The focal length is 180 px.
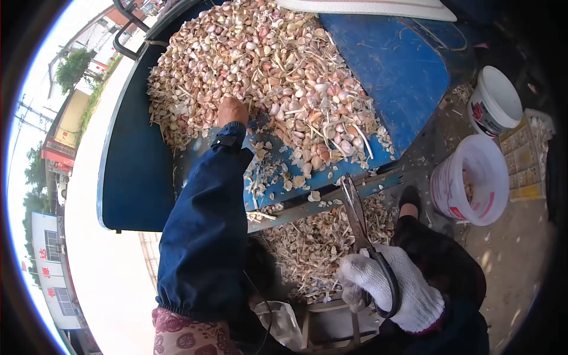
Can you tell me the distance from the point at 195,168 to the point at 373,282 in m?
0.292

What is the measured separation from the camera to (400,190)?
614 mm

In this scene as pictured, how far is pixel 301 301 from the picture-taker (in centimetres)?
65.6

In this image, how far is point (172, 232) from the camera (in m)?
0.206

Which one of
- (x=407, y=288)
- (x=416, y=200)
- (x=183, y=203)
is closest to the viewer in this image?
(x=407, y=288)

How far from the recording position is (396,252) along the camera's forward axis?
0.156m

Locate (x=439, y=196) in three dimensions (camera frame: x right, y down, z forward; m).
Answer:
(0.546, 0.052, 0.464)

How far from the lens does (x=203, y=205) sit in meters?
0.221

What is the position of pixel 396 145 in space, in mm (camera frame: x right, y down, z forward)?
(222, -70, 307)

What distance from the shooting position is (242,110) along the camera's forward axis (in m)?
0.368

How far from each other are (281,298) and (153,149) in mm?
783

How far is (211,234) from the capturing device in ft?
0.665

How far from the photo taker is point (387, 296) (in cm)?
12.3

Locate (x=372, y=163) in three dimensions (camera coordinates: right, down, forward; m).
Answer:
(0.174, -0.035, 0.327)

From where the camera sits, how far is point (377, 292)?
130mm

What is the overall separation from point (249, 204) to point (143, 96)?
0.535 meters

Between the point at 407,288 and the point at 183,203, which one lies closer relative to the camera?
the point at 407,288

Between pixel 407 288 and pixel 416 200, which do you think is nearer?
pixel 407 288

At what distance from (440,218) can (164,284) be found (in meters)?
0.844

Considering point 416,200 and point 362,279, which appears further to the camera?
point 416,200

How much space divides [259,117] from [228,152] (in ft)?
0.602

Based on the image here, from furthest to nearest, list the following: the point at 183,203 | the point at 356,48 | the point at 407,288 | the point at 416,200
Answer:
the point at 416,200 → the point at 356,48 → the point at 183,203 → the point at 407,288

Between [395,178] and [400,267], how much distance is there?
0.225 m
